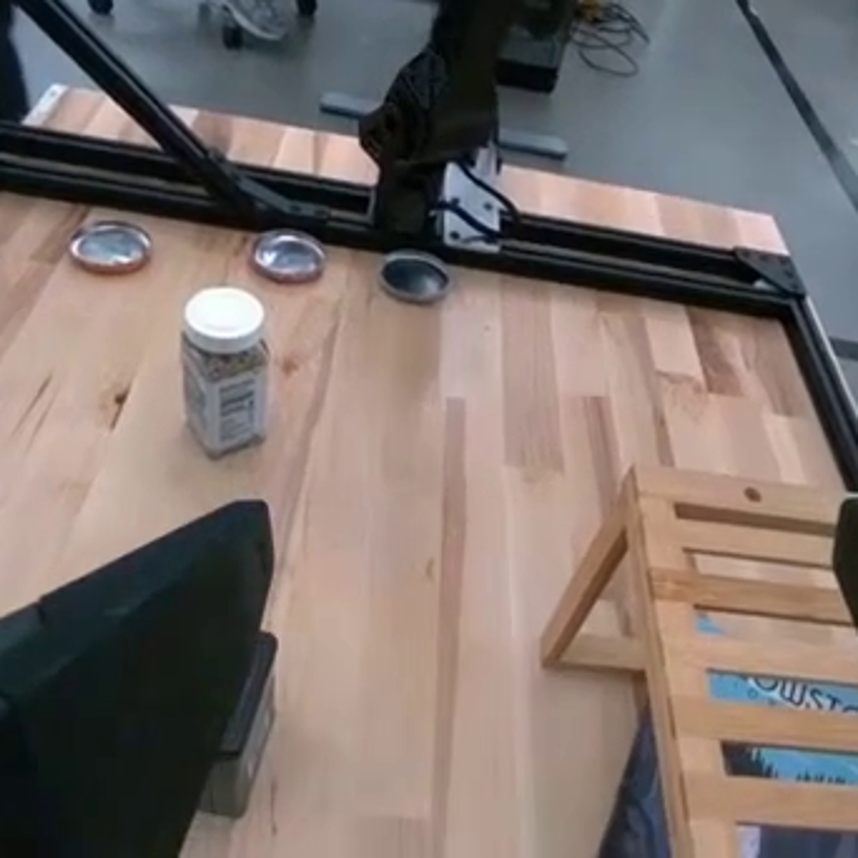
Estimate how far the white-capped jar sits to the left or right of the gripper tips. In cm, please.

left by 15.6 cm

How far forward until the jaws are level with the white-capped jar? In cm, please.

36.4 cm

